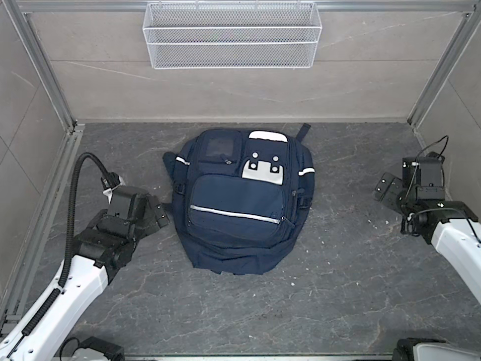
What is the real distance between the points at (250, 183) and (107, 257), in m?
0.483
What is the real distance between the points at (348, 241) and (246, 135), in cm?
40.8
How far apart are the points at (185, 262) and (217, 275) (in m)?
0.089
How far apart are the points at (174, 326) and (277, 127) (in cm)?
68.5
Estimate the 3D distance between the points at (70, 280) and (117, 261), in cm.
7.2
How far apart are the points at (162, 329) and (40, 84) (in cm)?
79.0
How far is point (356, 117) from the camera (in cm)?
126.6
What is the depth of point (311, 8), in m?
0.930
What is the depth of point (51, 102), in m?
1.164
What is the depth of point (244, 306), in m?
0.850
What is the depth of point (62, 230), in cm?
97.6
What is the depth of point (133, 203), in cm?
62.2
